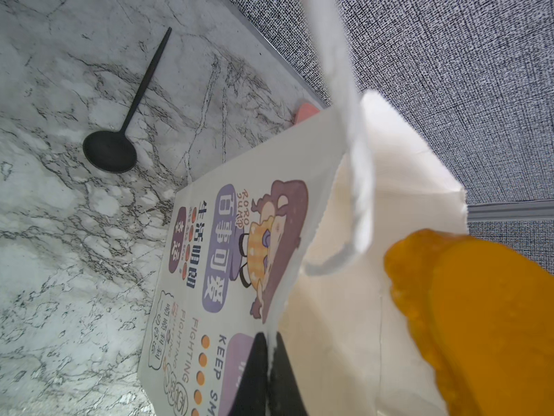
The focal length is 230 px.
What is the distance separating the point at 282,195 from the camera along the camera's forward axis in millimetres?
114

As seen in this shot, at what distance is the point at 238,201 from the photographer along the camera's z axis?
14.9 centimetres

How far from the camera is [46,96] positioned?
22.5cm

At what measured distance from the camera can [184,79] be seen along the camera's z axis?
31.8cm

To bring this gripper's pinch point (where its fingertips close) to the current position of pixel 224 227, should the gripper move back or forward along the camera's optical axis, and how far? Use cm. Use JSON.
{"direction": "forward", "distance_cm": 6.4}

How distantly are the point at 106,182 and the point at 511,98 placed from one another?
0.652 meters

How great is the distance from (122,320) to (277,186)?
0.832 ft

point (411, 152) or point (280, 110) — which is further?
point (280, 110)

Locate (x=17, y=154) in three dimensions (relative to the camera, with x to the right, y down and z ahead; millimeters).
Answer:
(-249, -48, 208)

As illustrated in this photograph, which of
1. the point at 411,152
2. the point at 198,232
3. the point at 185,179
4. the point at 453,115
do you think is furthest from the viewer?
the point at 453,115

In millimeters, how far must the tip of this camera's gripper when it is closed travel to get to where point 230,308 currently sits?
42

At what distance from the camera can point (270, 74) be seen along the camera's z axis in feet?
1.370

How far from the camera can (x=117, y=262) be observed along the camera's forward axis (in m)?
0.251

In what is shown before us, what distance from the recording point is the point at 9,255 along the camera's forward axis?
19.9cm

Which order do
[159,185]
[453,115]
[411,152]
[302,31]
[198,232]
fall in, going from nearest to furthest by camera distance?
[411,152] → [198,232] → [159,185] → [302,31] → [453,115]

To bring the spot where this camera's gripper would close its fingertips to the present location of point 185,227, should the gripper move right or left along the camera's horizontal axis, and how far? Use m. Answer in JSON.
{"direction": "left", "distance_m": 0.087}

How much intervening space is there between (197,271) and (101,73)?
0.249 m

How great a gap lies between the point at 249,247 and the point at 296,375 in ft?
0.433

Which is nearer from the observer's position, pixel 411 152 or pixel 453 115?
pixel 411 152

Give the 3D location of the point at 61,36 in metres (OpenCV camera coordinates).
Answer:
(-0.230, -0.171, 0.238)

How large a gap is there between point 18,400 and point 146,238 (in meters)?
0.170

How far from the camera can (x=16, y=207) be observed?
0.671ft

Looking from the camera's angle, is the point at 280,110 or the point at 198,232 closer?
the point at 198,232

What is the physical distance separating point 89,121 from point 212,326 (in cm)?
25.3

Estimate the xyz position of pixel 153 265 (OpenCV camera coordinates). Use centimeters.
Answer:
(-15.2, 6.7, 27.4)

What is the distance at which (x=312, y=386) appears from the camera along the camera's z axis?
18.7 cm

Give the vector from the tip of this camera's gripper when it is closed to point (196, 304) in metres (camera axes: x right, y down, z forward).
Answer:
(-0.054, 0.014, 0.075)
